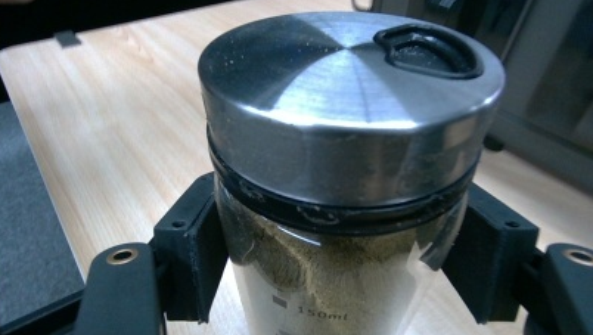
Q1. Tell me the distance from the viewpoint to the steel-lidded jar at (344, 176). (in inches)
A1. Approximately 2 in.

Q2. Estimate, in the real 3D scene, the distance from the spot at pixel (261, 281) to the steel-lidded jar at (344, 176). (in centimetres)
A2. Approximately 4 cm.

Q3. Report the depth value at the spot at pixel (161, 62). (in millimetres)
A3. Approximately 431 mm.

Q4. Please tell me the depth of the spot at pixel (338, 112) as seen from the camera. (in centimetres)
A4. Approximately 5 cm.

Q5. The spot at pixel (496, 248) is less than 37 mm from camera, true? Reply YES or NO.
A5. NO.

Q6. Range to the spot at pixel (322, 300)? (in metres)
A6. Approximately 0.07 m.

